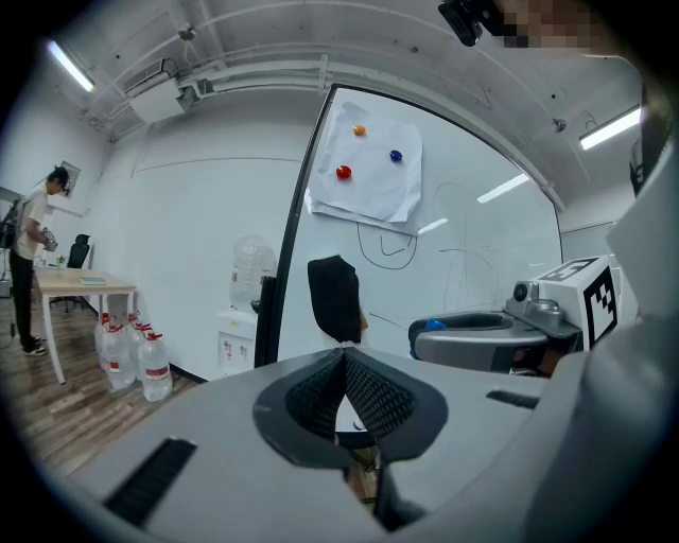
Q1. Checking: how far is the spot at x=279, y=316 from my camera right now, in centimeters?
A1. Approximately 26.2 centimeters.

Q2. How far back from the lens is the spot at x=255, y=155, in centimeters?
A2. That's 120.1 centimeters.

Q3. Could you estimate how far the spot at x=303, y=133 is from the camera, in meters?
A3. Maybe 1.265 meters.

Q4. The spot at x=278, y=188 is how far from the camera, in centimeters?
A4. I'd estimate 118.5 centimeters.

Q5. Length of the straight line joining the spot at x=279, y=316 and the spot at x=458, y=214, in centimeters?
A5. Roughly 43.7 centimeters in a straight line.

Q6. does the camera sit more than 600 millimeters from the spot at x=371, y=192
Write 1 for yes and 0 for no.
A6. 0

